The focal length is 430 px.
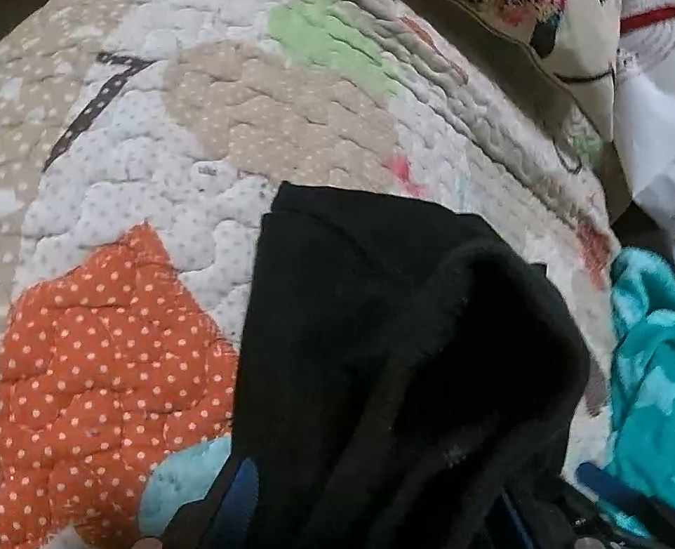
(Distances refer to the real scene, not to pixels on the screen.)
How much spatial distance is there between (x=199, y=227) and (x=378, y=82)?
0.164m

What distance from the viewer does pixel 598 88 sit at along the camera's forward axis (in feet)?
1.301

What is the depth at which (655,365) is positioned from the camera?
35.4 cm

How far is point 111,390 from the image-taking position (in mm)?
105

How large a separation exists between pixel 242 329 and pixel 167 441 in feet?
0.141

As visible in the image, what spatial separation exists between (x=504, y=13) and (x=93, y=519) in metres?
0.449

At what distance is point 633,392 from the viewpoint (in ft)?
1.193

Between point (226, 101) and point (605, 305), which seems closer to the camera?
point (226, 101)

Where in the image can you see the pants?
[406, 437]

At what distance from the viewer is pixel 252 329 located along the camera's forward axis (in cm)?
13.6

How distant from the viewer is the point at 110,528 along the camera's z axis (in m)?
0.088

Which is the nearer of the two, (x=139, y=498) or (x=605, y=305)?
(x=139, y=498)

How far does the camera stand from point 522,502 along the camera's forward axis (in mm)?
83

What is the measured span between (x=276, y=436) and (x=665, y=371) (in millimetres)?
422

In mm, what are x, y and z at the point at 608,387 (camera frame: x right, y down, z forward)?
(291, 112, 385)

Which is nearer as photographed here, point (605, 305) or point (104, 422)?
point (104, 422)

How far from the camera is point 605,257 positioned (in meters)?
0.465

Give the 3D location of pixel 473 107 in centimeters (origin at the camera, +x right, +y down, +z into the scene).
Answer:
(10.1, -13.2, 30.4)
